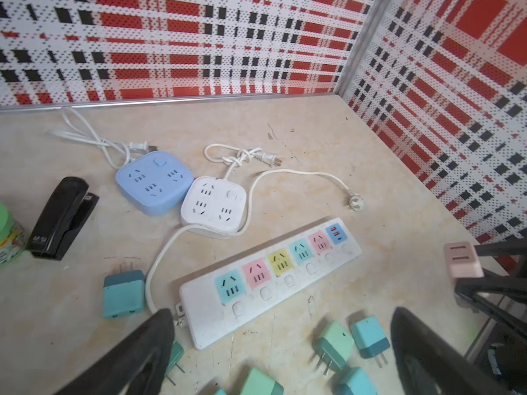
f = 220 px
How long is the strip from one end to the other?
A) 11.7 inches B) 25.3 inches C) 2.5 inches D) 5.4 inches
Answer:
A)
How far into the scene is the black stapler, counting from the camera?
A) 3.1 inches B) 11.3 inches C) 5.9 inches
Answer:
B)
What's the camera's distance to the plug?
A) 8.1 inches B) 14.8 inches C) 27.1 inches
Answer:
A)
